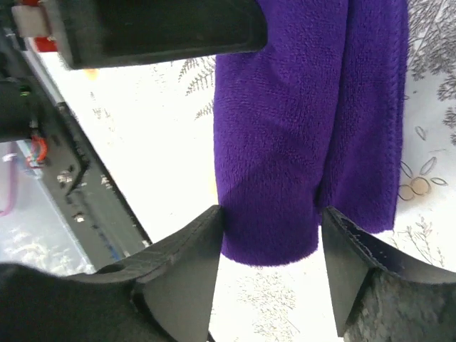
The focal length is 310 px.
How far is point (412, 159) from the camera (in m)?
0.159
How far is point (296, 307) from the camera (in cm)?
22.4
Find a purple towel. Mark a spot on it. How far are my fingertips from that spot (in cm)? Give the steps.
Where the fingertips would meet: at (271, 210), depth ≈ 14.9 cm
Purple towel: at (309, 94), depth ≈ 13.8 cm
Forward = object depth - fingertip depth = 13.8 - 14.9 = -1.1 cm
Right of the fingertips ≈ 1.7 cm
Down from the fingertips ≈ -5.3 cm
Straight-line distance = √(forward² + right² + down²) = √((-1.1)² + 1.7² + (-5.3)²) = 5.7 cm
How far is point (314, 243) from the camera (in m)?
0.162
